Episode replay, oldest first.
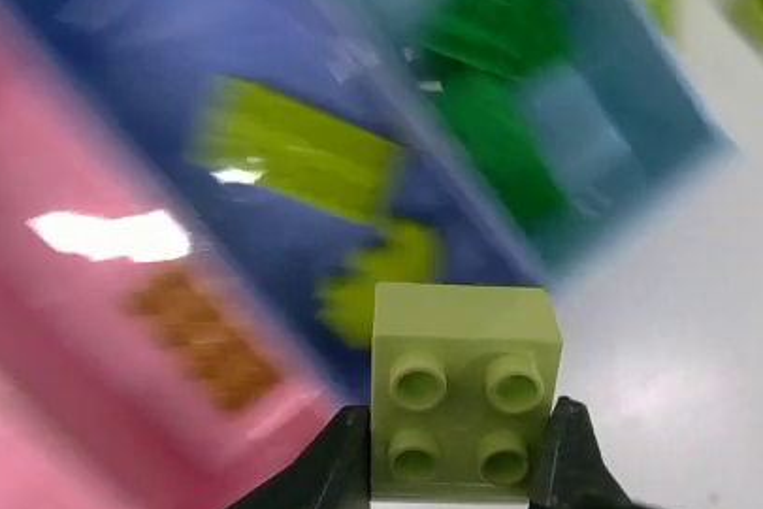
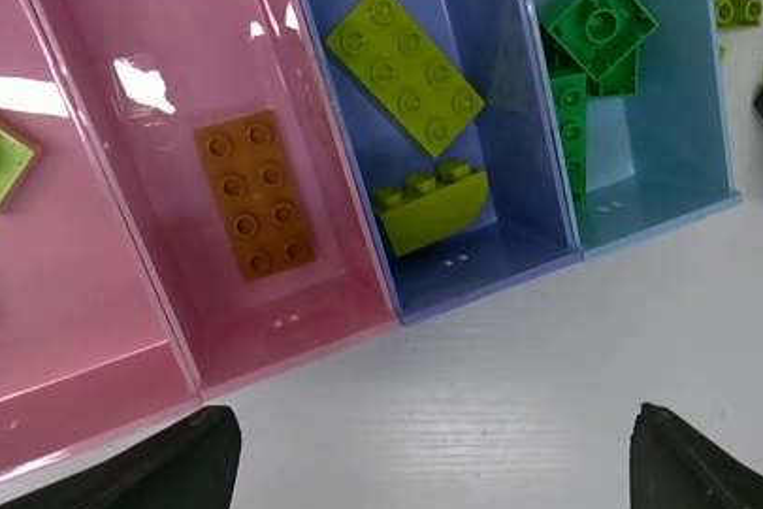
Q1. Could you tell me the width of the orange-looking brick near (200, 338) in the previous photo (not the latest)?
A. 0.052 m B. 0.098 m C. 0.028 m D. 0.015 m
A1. C

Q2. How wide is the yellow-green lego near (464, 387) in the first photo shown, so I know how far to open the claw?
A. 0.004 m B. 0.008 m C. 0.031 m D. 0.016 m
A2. C

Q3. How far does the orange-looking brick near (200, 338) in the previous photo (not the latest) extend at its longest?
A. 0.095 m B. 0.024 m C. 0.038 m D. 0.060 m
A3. D

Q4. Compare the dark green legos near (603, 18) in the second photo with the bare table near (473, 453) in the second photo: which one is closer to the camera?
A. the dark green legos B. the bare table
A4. A

